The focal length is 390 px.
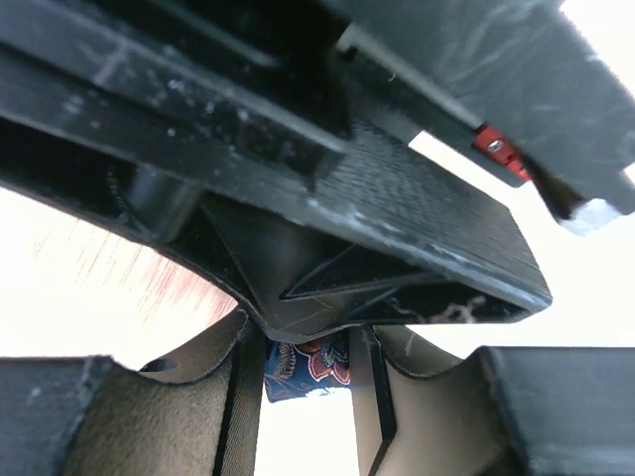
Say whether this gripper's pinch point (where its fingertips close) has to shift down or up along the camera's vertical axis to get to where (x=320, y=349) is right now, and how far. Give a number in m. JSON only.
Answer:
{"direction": "down", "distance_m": 0.019}

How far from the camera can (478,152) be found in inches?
2.54

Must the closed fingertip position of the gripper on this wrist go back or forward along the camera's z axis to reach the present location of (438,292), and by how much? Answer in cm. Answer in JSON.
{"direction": "back", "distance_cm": 7.0}

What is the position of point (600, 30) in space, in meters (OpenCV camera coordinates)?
(0.105, -0.078, 0.143)

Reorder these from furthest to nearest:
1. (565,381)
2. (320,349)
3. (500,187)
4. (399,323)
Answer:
1. (500,187)
2. (320,349)
3. (399,323)
4. (565,381)

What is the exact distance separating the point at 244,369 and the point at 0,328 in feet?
0.396

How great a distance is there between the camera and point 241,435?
0.249 ft

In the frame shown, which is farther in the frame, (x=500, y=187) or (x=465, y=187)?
(x=500, y=187)

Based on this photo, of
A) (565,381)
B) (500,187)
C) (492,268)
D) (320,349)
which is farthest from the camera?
(500,187)

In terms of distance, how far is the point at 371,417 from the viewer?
0.257 feet

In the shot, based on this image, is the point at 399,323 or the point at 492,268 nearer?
the point at 492,268

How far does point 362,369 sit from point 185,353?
0.039 metres

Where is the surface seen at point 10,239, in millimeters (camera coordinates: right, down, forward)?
(-109, 0, 136)

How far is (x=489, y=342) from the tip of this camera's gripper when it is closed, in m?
0.083

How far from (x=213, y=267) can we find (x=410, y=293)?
41 millimetres

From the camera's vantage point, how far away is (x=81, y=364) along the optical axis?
33 millimetres

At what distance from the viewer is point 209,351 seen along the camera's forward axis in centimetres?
8.0

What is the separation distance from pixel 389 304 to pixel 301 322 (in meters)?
0.025

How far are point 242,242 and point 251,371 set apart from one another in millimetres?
33

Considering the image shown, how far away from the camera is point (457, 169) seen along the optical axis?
15.3 cm

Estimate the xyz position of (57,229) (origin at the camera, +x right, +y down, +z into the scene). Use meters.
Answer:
(-0.093, -0.004, 0.137)

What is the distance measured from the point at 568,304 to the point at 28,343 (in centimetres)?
21.8

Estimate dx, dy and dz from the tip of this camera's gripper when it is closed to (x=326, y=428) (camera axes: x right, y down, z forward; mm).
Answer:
(7, 64, 19)

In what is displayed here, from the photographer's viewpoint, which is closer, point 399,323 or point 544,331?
point 399,323

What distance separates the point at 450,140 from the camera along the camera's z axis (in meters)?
0.063

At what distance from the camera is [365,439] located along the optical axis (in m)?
0.087

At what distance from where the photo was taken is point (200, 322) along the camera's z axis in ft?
0.495
